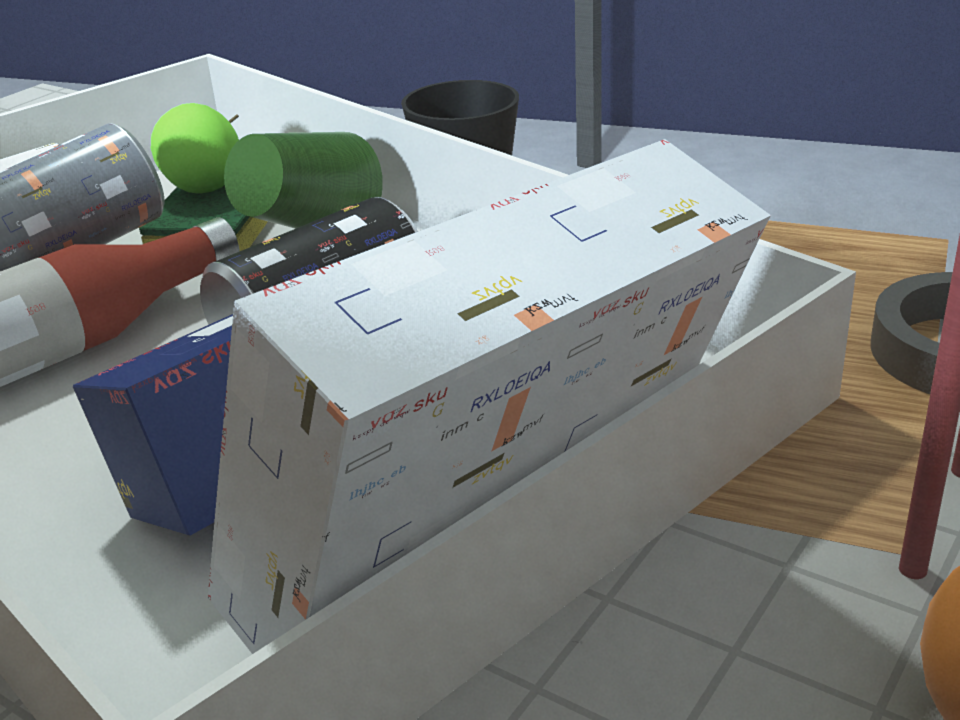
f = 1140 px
Determine whether the box at 456,371 is positioned farther from the camera than the bottle at 94,293.
Nope.
Guess how far the cup at 300,175 is from the lens. [centimeters] Leave out the unit.
71.5
Looking at this photo, what's the depth of the point at 331,363? [centimeters] Leave out the unit.
33.4
